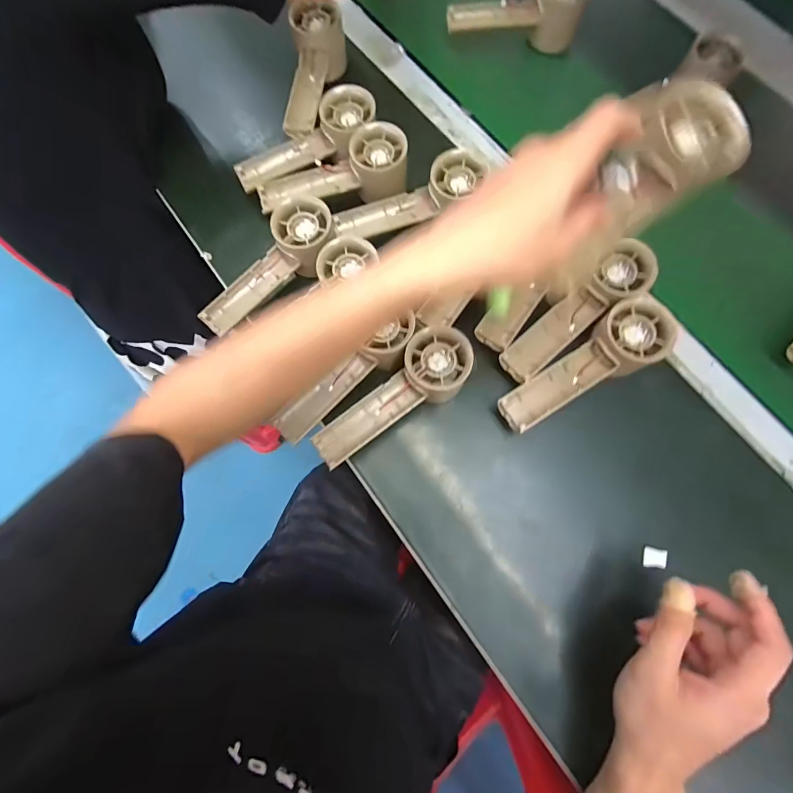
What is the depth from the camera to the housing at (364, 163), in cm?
39.4
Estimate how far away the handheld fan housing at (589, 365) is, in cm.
33.3
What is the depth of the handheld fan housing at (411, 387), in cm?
33.9
